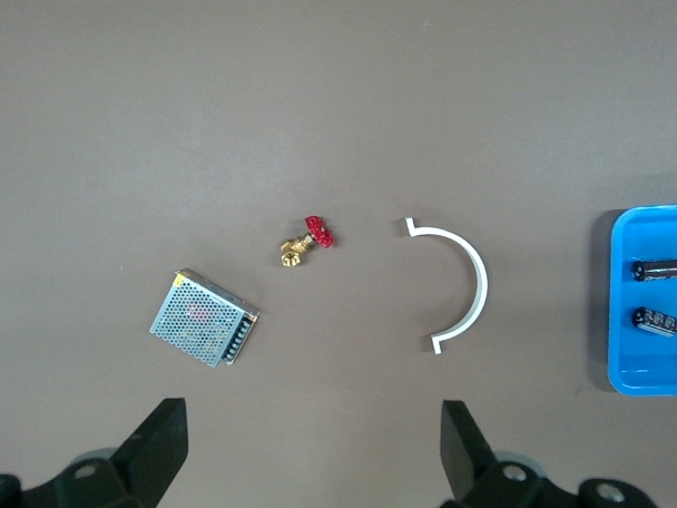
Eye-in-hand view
Report the depth value at the spot at pixel (x=100, y=425). -> 68.2 cm
Measure the spot at pixel (x=308, y=93) to the spot at pixel (x=331, y=127), straight line. -> 5.7 cm
Estimate how far from the lens the spot at pixel (x=178, y=478) is. -> 68.4 cm
how far away is the spot at pixel (x=386, y=280) from the camera in this shot -> 62.9 cm
Estimate the camera's range to the spot at pixel (x=506, y=81). -> 58.9 cm
Report the depth value at the spot at pixel (x=9, y=214). -> 65.2 cm
How far into the scene is the spot at pixel (x=331, y=127), counting from the camera? -> 61.0 cm
If you measured straight from the spot at pixel (x=100, y=425) to the spot at pixel (x=506, y=81) with a ruler, what would you get? -> 79.9 cm
